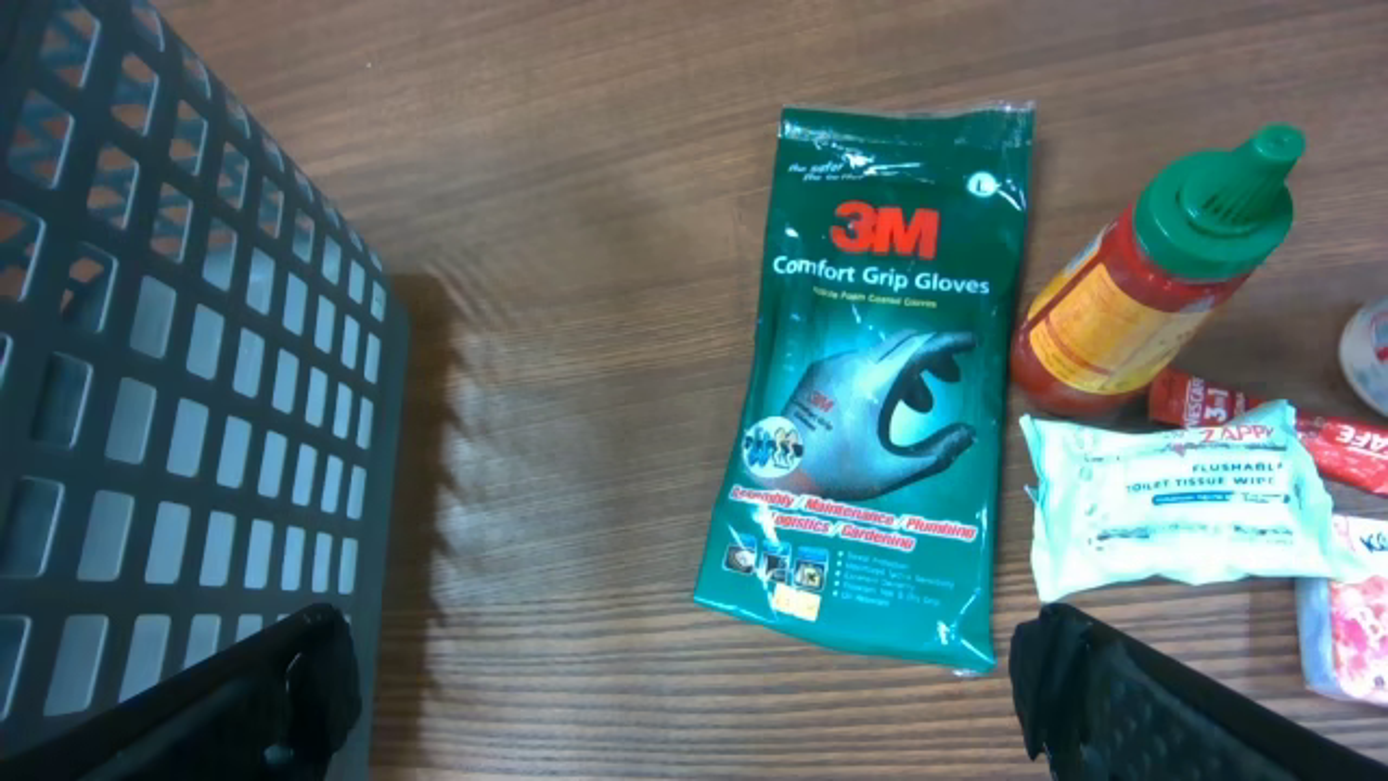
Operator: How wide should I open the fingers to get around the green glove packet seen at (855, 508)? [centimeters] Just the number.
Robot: 12.3
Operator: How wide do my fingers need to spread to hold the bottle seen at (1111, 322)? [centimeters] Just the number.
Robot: 4.4
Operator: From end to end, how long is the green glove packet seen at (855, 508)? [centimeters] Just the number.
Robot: 29.1
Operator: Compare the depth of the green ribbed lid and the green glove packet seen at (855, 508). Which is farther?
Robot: green glove packet
